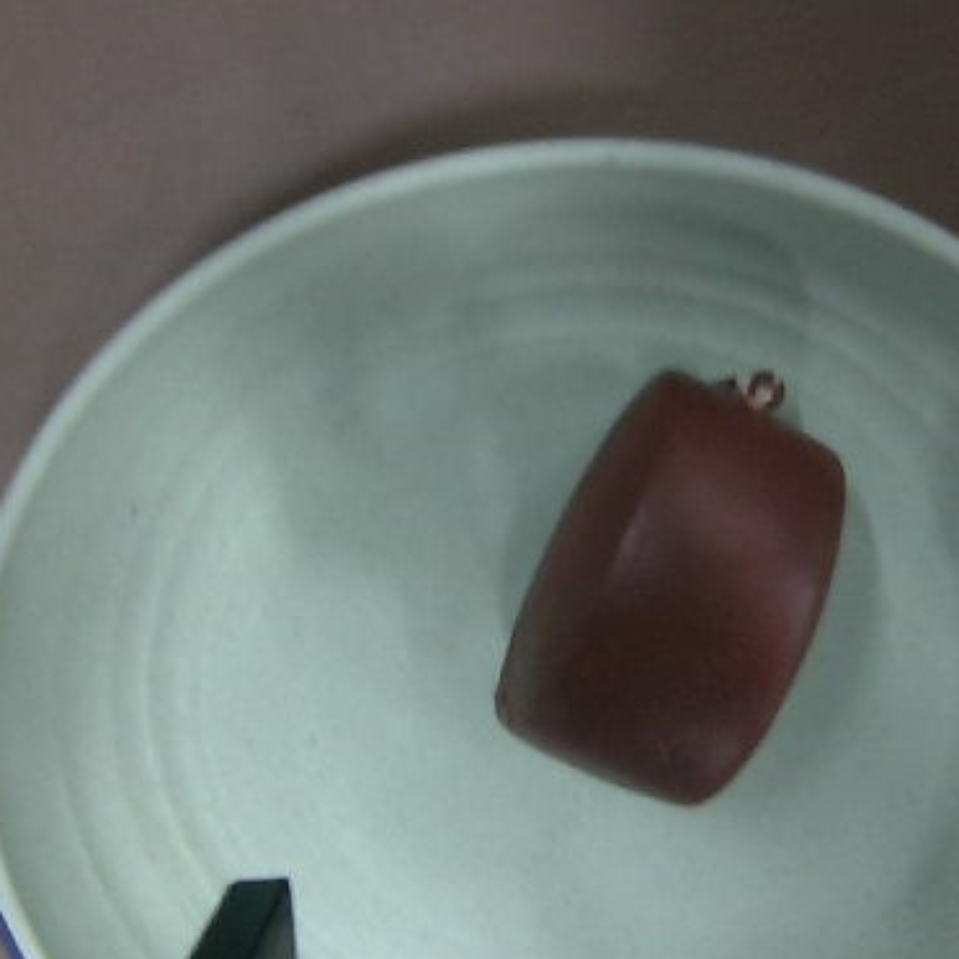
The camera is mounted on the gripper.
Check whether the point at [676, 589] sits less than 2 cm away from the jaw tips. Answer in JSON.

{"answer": false}

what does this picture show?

a close view of a pale green round dish on a brownish surface, holding a dark red blocky object with a small metal loop at one end, with a dark gripper tip at the bottom edge.

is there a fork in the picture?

no, there's no fork in view.

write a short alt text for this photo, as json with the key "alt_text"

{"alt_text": "a dark red, rounded blocky object with a small metal loop, resting in a pale green round dish"}

